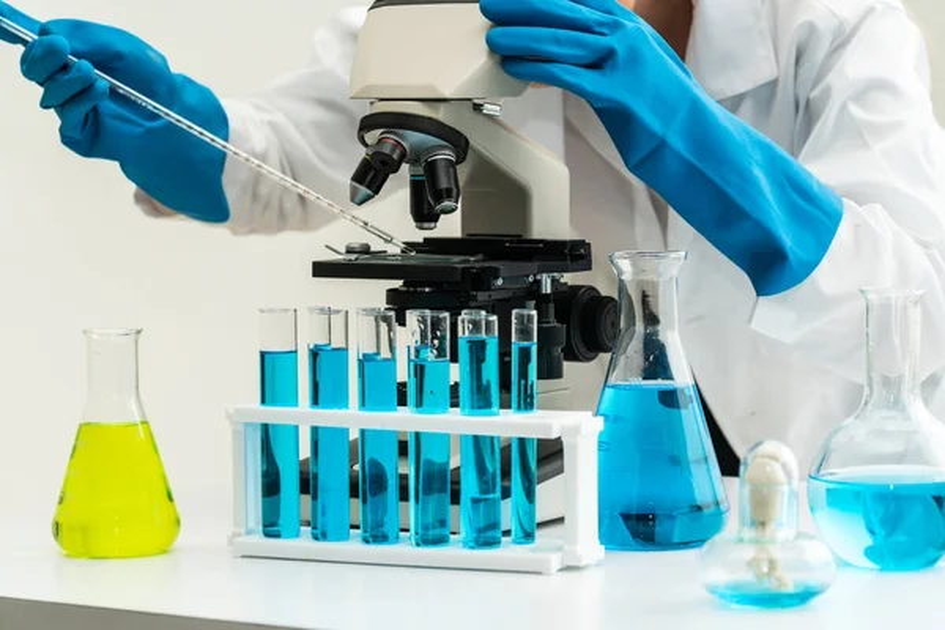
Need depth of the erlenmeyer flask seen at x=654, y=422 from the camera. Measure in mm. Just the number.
1152
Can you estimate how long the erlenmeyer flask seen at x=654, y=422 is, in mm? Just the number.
165
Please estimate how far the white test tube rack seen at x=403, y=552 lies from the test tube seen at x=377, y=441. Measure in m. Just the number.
0.06
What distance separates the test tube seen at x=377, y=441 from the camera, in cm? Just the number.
114
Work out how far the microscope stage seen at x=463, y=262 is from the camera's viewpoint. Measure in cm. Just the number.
122
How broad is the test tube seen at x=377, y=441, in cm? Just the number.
2
